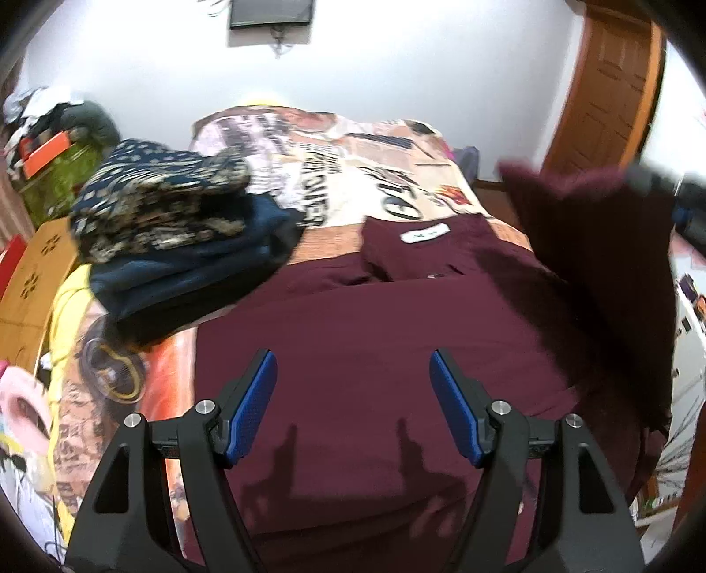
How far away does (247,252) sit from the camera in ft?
0.895

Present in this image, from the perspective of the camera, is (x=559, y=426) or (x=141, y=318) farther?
(x=141, y=318)

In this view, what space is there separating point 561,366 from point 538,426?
0.587ft

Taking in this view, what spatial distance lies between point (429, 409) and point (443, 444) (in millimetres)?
30

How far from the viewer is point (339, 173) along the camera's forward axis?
0.433 m

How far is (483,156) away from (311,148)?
160.1 centimetres

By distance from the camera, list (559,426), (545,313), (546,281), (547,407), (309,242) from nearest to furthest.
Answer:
(559,426), (547,407), (545,313), (546,281), (309,242)

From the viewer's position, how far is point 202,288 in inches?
10.61

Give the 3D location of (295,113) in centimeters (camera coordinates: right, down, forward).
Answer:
(-16.4, -49.0, 64.8)

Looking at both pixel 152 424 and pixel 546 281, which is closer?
pixel 152 424

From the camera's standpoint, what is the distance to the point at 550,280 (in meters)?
0.264

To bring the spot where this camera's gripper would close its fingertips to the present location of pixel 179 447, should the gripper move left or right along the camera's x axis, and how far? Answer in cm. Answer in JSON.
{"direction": "left", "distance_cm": 4.6}

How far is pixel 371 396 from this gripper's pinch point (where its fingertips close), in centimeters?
7.7

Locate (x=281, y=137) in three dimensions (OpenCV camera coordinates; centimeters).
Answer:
(-17.1, -35.4, 56.5)

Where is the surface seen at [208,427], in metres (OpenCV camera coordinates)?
(-0.042, 0.042, 0.063)

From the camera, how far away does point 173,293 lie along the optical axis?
0.245 metres

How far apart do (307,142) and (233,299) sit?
0.474m

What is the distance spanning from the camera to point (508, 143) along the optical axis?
1.572 metres

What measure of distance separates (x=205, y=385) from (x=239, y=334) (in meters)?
0.066

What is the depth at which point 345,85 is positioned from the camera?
3.725 ft

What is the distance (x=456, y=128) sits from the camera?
1441 mm

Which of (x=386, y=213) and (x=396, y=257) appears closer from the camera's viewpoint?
(x=396, y=257)

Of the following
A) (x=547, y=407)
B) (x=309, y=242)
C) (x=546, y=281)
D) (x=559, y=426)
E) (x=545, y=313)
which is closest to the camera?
(x=559, y=426)

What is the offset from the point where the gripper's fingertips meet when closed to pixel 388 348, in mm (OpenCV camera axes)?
(29, 18, 92)

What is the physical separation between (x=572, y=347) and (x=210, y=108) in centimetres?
158.6

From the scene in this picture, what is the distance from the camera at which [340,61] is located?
1.021 m

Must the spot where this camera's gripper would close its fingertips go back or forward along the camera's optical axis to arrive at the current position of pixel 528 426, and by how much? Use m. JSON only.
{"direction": "back", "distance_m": 0.071}
